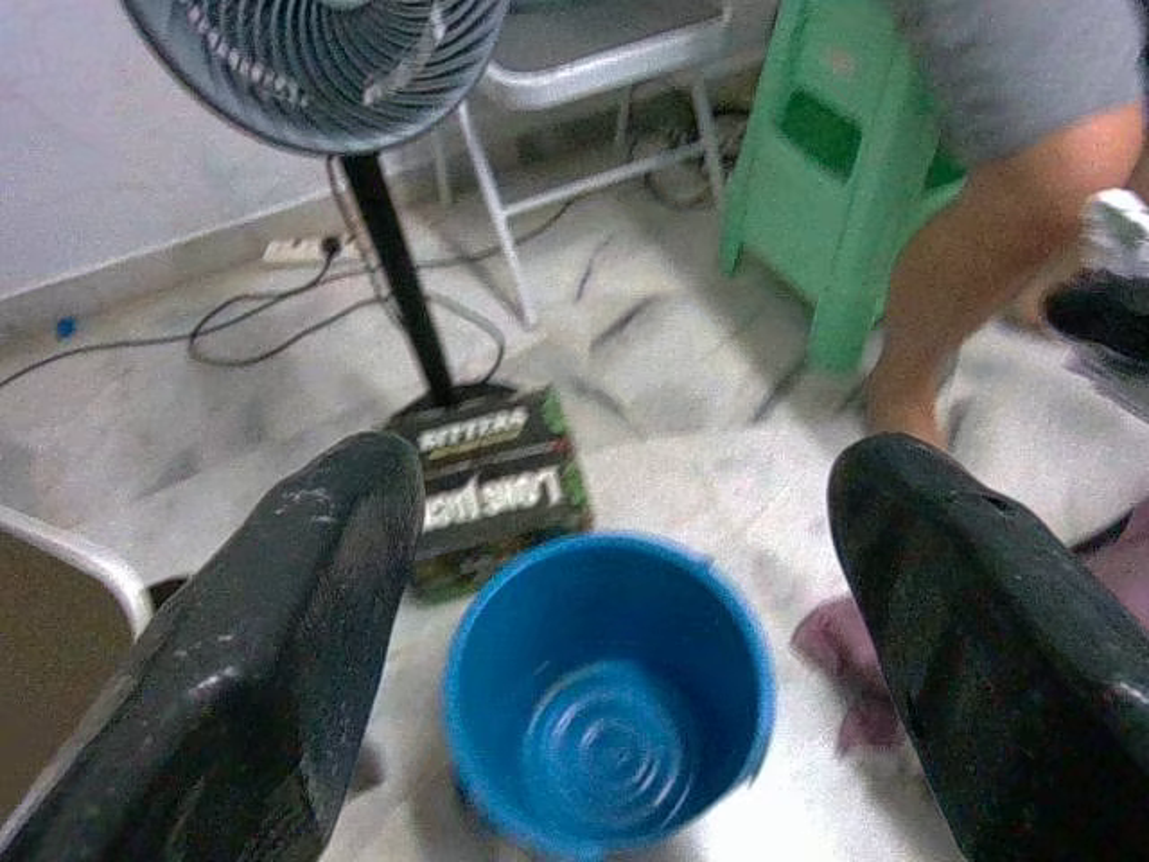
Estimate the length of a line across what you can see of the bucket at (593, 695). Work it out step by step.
Physical size ≈ 26.8 cm
Edges: (446, 741), (765, 643)
Apparent size = √((765 − 446)² + (741 − 643)²) = 334 px
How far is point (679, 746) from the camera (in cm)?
76.8
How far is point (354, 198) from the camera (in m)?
0.704
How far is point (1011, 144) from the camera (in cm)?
62.8
